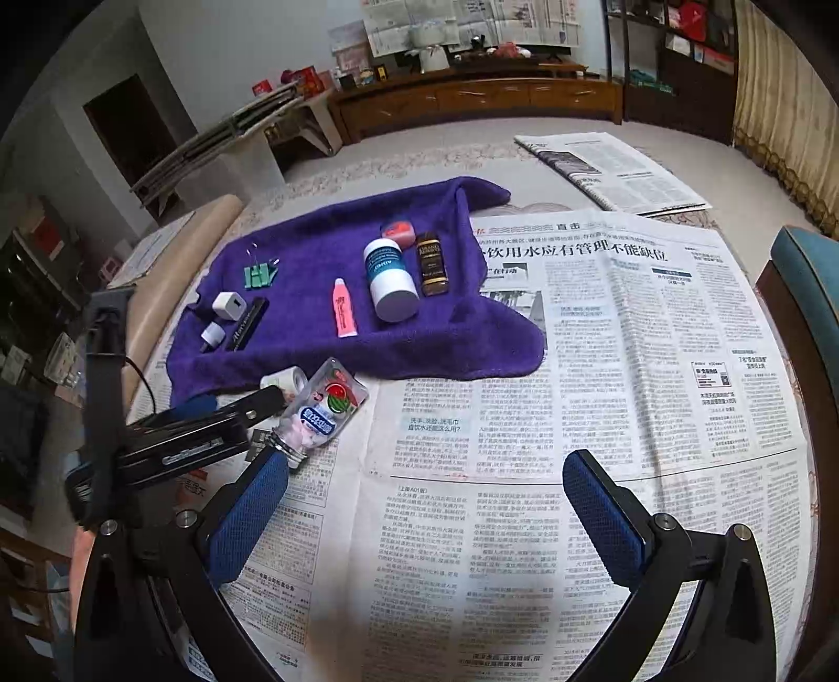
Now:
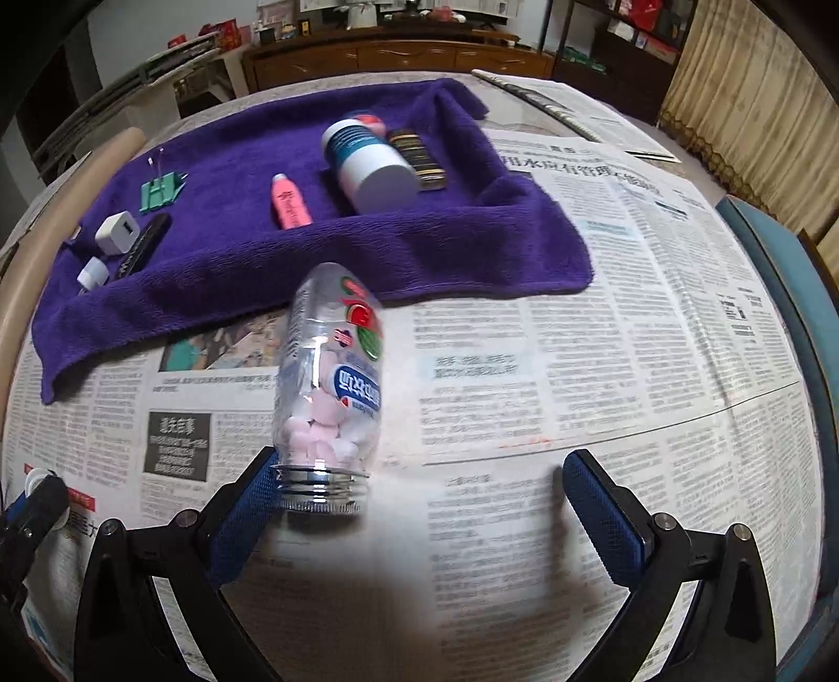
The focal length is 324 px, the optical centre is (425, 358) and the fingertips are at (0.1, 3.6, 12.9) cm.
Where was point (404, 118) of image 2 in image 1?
[431, 219]
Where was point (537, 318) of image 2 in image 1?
[484, 395]
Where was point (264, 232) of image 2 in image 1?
[320, 337]
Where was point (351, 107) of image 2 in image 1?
[394, 209]
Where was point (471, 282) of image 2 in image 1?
[439, 370]
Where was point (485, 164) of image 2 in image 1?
[463, 280]
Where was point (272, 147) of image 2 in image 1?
[338, 245]
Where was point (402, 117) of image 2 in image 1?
[430, 218]
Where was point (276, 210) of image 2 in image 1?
[334, 310]
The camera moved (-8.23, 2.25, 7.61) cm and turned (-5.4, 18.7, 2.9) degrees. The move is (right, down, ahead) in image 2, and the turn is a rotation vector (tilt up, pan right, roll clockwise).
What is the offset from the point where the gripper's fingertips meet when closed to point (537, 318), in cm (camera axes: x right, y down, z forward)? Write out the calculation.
Match in image 1: (484, 395)
Lens distortion: small
Without the rotation = (484, 395) rotated by (5.4, -18.7, -2.9) degrees = (378, 364)
Parallax in x = 378 − 537 = -159 px
Pixels from centre = 378 − 425 = -47 px
Depth = (focal length × move right − pixels from centre × move ahead) ÷ parallax = (324 × (-8.23) − (-47) × 7.61) ÷ (-159) = (-2666.52 − (-357.67)) ÷ (-159) = -2308.85 ÷ (-159) = 14.5 cm
Right of the camera ≈ 5.2 cm
Down from the camera ≈ -1.9 cm
From the fingertips = (right, down, depth) − fingertips = (5.2, -1.9, 14.5) − (0.1, 3.6, 12.9) = (5.1, -5.5, 1.6) cm
Between the fingers? no
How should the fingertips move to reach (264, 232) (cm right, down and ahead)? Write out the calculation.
Match in image 1: (320, 337)
Lens distortion: too large to triangulate
Depth by eye ≈ 15.4 cm
Right of the camera ≈ -9.0 cm
Down from the camera ≈ -7.0 cm
From the fingertips = (right, down, depth) − fingertips = (-9.0, -7.0, 15.4) − (0.1, 3.6, 12.9) = (-9.1, -10.6, 2.5) cm
Between the fingers? no
